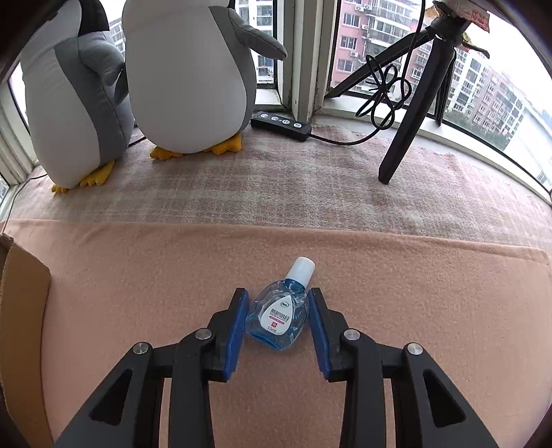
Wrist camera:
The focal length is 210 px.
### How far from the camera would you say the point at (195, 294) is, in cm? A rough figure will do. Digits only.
13

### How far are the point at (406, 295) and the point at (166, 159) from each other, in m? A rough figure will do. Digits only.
0.26

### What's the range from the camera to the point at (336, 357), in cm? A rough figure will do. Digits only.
7

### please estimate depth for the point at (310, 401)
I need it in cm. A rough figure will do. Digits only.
10

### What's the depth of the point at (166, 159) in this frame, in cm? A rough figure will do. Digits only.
20

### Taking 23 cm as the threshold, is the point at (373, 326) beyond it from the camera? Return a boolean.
false

